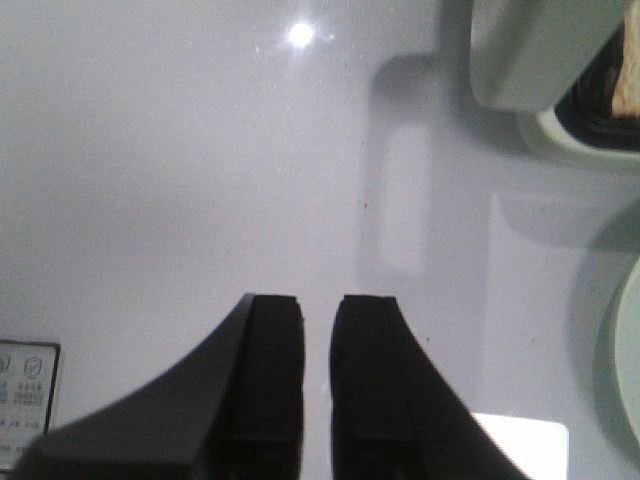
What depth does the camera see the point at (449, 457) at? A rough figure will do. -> 7 cm
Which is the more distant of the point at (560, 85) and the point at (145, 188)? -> the point at (145, 188)
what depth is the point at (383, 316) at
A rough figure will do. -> 11 cm
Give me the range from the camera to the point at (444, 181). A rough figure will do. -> 31 cm
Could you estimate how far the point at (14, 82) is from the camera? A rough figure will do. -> 32 cm
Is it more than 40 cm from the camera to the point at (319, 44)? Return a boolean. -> false
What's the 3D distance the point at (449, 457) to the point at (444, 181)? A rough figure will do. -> 26 cm
